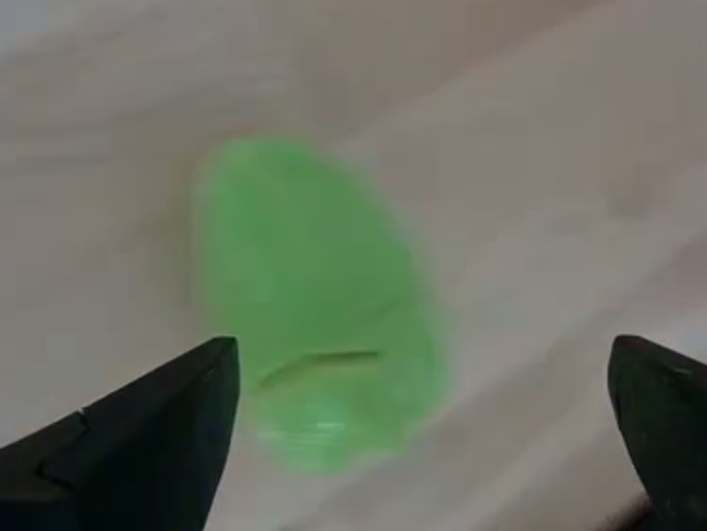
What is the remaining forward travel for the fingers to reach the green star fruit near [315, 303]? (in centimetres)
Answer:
Along where the gripper points, the separation between its tips and the green star fruit near [315, 303] is 5.0 centimetres.
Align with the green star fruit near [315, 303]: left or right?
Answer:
To line up with the green star fruit near [315, 303], the gripper must shift left.
